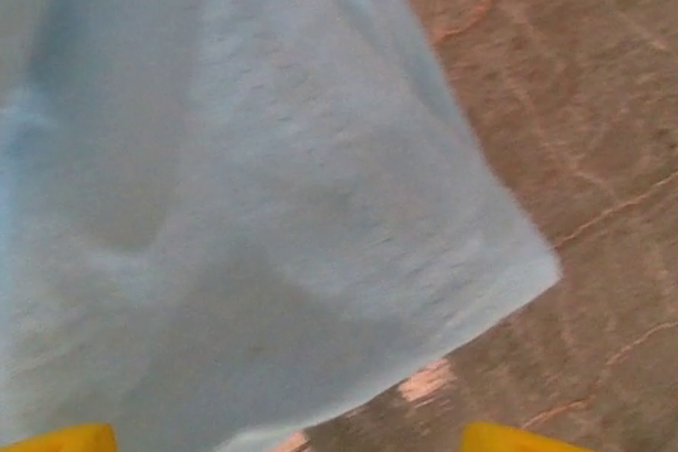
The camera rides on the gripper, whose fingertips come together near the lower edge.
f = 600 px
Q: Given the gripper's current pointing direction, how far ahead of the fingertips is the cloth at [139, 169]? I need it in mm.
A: 35 mm
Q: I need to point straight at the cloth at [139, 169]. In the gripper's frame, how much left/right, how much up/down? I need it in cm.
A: left by 2.8 cm / up by 3.4 cm
